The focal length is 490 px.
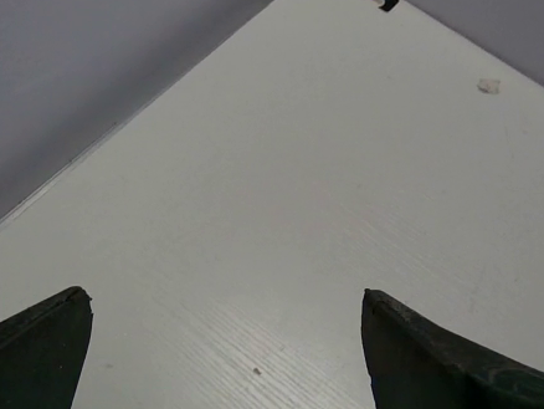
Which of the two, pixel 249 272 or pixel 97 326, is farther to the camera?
pixel 249 272

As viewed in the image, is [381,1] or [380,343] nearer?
[380,343]

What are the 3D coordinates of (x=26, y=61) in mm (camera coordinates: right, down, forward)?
(-199, -116, 391)

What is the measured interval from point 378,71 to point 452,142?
0.119 m

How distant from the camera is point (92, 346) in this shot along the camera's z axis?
15.04 inches

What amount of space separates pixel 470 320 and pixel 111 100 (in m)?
0.413

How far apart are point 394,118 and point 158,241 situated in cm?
29.4

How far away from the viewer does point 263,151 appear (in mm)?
505

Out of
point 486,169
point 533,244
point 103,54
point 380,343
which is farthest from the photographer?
point 486,169

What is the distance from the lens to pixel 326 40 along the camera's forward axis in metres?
0.597

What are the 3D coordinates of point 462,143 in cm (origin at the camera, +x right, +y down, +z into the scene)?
(20.8, -6.6, 55.4)

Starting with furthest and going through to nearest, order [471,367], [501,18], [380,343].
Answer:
[501,18] > [380,343] > [471,367]

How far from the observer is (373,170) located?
515 millimetres

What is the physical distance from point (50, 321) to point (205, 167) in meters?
0.375

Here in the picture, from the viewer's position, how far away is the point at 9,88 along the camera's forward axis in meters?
0.391

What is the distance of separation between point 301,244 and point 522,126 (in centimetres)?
31.2

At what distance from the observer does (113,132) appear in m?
0.495

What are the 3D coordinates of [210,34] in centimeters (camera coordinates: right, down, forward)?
(-7.6, -20.6, 60.7)

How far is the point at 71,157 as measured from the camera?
482 millimetres

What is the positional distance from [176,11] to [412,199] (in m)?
0.315

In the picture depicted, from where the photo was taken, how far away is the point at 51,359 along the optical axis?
0.374 ft

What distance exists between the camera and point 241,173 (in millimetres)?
487

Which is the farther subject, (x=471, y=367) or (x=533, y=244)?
(x=533, y=244)
